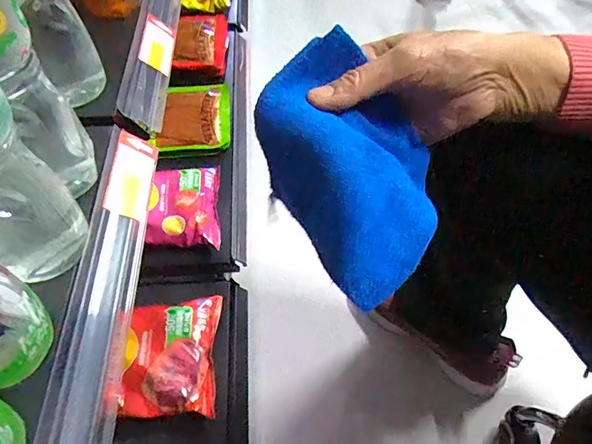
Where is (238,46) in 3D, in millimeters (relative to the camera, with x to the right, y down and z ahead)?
(-136, -414, 1019)

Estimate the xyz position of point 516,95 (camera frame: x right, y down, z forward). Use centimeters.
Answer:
(14.3, -8.2, 28.0)

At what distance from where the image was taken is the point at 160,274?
68.0 cm

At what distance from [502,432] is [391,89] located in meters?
0.570

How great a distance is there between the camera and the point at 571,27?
1240 millimetres

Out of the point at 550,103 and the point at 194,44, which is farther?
the point at 194,44

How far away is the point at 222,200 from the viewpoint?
759mm

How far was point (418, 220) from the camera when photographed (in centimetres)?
24.8

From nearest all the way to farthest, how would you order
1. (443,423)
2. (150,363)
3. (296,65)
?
1. (296,65)
2. (150,363)
3. (443,423)

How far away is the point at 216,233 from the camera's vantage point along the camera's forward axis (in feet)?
2.215

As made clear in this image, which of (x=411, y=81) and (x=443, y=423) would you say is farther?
(x=443, y=423)

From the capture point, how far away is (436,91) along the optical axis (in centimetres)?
26.5

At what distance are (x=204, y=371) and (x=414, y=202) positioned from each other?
0.412 metres

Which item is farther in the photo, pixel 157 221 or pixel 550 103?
pixel 157 221

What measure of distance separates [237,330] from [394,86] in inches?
19.16

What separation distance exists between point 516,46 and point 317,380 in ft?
1.760

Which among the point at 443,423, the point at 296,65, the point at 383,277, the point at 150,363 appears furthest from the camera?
the point at 443,423

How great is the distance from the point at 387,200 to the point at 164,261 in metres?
0.513

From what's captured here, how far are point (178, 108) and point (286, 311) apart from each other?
1.411 ft

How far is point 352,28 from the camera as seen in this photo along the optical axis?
1610 millimetres

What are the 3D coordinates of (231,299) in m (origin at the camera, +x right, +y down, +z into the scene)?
(-0.100, 0.120, 0.673)

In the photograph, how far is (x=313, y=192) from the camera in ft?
0.847

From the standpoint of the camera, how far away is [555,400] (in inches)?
29.29
